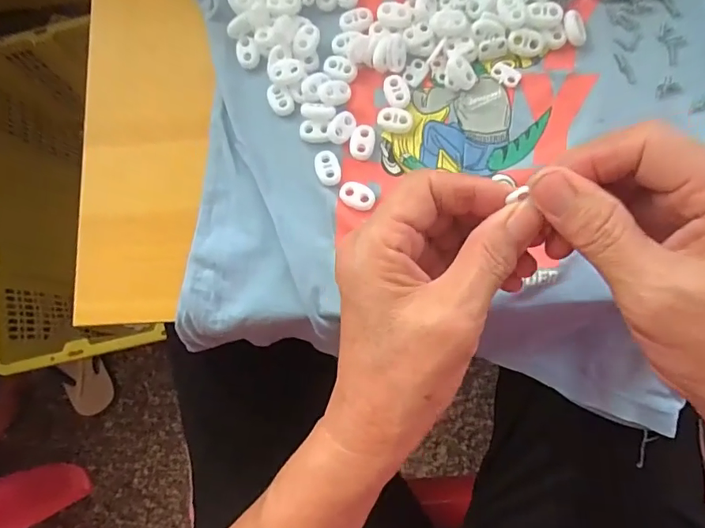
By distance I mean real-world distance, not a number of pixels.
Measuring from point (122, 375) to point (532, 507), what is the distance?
70.1cm

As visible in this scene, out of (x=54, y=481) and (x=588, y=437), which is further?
(x=54, y=481)

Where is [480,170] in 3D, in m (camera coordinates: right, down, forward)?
(0.080, -0.058, 0.300)

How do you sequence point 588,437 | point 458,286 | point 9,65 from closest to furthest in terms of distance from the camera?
point 458,286
point 588,437
point 9,65

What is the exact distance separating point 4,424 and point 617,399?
3.038ft

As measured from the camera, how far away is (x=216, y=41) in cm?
32.4

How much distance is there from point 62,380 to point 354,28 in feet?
2.671

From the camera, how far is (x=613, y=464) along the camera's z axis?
1.085ft

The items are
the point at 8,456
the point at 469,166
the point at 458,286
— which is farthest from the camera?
the point at 8,456

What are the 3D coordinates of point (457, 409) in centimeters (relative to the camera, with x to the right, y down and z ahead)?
(17.1, 23.8, 78.5)

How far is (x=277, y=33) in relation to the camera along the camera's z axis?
305 mm

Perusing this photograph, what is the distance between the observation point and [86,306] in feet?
1.008

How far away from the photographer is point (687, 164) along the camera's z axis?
173 mm

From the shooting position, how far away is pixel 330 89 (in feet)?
1.002

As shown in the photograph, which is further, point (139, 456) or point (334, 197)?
point (139, 456)

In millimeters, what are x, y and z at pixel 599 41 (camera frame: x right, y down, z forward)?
(156, -141, 304)

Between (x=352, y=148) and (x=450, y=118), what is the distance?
6.6cm

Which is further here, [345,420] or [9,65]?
[9,65]

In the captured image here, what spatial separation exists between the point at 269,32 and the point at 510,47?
154 mm

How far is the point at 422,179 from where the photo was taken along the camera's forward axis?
0.200 meters

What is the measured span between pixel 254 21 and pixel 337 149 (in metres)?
0.102

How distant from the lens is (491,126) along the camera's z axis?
0.997 feet

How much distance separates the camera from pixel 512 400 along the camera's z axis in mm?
376
